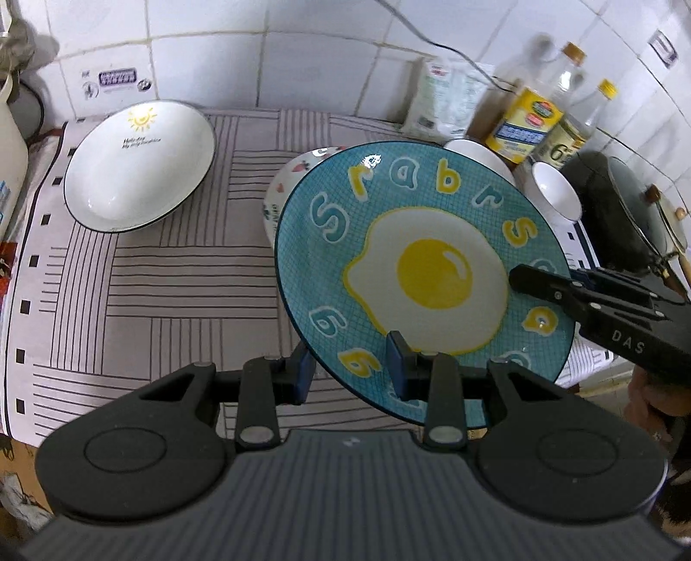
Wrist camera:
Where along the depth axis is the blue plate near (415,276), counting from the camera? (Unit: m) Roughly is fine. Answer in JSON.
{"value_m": 0.19}

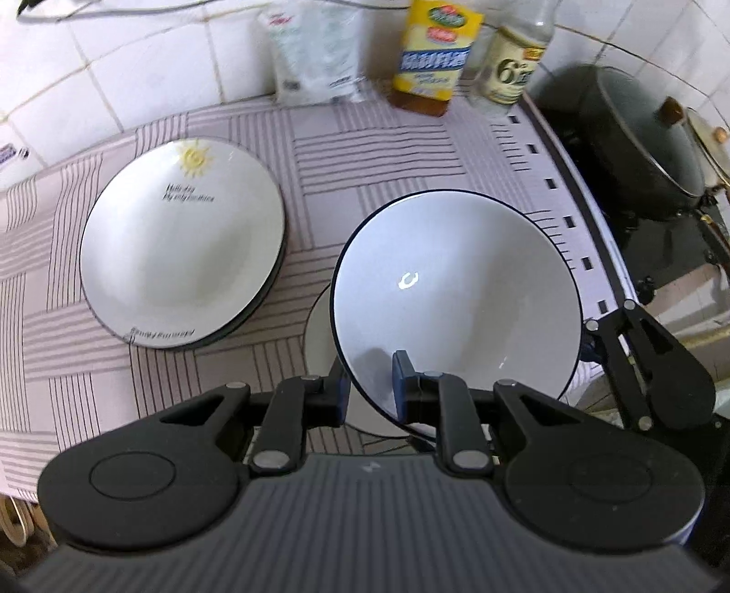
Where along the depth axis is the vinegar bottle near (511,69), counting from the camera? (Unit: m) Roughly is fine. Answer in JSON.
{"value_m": 0.33}

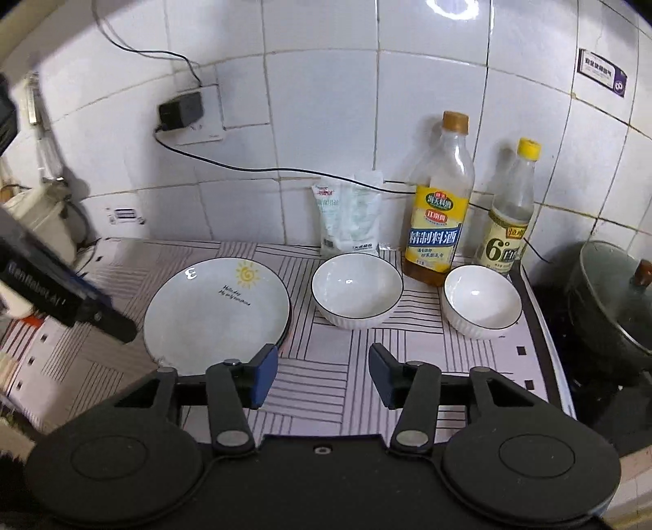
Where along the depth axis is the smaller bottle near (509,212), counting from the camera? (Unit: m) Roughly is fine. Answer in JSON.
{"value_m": 0.35}

